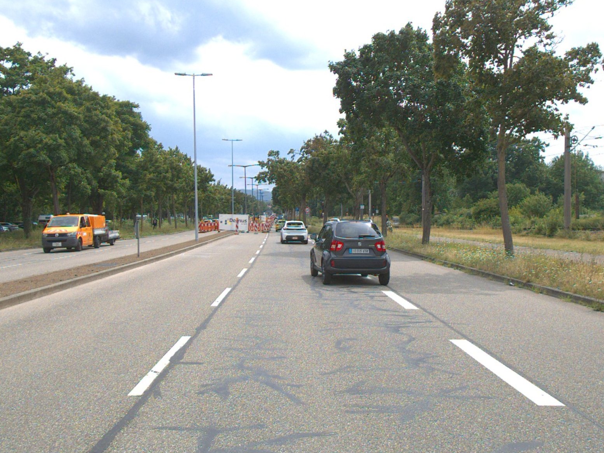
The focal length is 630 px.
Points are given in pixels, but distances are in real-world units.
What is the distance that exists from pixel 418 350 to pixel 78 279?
9499 mm

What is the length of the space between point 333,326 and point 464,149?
1014 inches

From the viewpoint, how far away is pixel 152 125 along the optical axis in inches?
2739

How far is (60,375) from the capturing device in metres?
6.18

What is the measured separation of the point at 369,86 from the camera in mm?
30661

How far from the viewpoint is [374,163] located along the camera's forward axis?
44.7 metres

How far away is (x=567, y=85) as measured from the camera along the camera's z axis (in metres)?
17.7

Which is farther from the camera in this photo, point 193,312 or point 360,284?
point 360,284

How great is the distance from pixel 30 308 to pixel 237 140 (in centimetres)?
6355

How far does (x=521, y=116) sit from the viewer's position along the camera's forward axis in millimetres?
20161

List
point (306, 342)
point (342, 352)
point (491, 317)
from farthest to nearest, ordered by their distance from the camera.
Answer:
point (491, 317)
point (306, 342)
point (342, 352)

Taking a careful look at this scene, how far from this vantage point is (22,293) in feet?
37.8

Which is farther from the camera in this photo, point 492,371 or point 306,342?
point 306,342

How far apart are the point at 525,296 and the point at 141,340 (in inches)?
336

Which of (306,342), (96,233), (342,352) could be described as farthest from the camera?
(96,233)

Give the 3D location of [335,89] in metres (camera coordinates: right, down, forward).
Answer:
(1.82, -6.98, 33.60)

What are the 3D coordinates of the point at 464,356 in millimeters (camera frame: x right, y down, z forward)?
(1868, 1430, 7258)

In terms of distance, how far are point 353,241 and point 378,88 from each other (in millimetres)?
17289

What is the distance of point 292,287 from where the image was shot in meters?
14.6

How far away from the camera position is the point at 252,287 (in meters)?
14.5

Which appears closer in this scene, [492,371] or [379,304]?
[492,371]

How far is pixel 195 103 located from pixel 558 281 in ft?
97.8

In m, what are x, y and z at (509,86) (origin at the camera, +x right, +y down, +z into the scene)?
(6.30, -4.05, 19.02)
